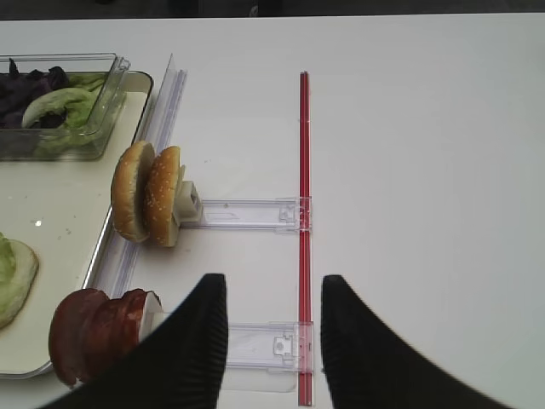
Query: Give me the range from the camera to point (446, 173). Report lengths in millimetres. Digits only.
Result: 438
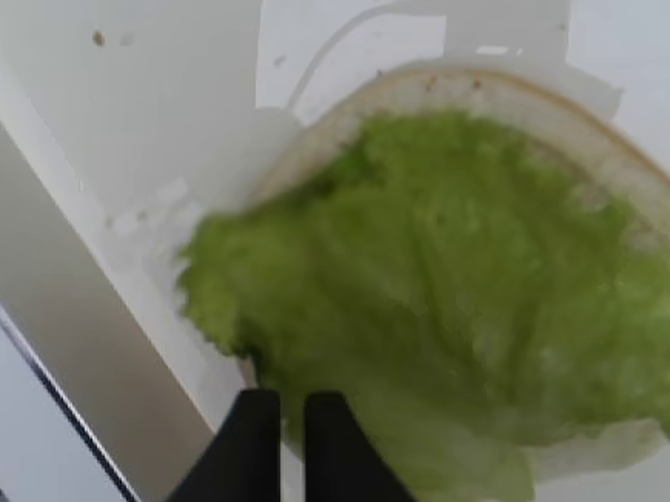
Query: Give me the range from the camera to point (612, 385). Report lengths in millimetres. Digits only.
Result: 127
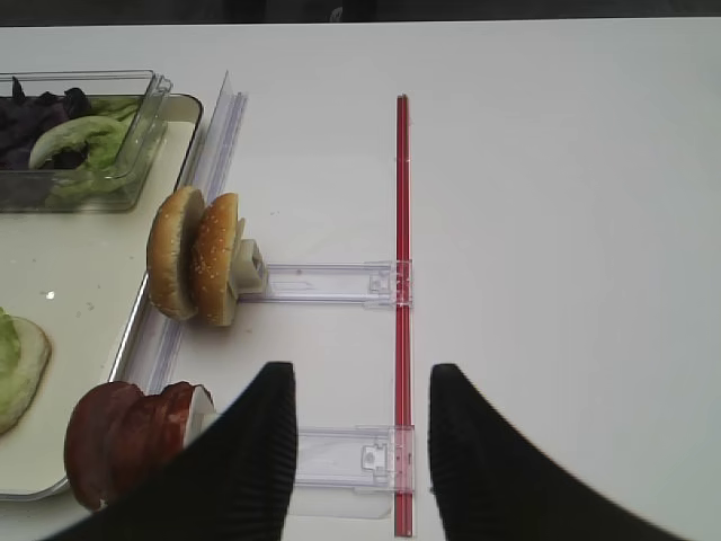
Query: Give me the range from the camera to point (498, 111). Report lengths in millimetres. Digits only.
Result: 533
